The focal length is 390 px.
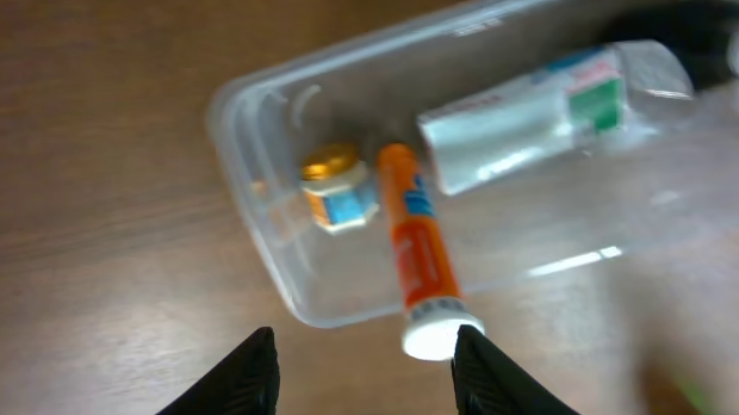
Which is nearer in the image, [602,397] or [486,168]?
[486,168]

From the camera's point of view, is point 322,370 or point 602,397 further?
point 602,397

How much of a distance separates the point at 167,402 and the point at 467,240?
30.9 cm

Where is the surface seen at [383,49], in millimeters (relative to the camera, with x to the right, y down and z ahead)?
(9, -102, 250)

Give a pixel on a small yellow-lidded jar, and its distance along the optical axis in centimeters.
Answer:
(331, 190), 23.7 centimeters

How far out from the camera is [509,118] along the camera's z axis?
233 mm

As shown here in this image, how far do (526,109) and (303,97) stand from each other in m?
0.142

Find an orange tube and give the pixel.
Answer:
(418, 243)

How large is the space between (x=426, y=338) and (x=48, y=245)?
298 millimetres

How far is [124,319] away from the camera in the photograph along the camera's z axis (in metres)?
0.318

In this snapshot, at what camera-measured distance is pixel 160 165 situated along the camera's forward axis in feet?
0.894

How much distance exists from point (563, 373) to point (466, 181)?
0.237 meters

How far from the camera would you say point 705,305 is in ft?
1.104

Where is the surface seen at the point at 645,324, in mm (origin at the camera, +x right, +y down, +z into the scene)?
(247, 105, 342)

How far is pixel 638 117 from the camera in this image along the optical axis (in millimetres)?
274

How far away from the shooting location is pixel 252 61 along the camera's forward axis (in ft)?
0.820

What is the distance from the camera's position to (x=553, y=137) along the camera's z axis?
0.240 meters

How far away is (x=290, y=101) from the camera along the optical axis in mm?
260

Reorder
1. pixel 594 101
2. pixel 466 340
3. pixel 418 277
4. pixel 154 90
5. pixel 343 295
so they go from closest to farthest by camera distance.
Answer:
pixel 466 340 < pixel 418 277 < pixel 594 101 < pixel 154 90 < pixel 343 295
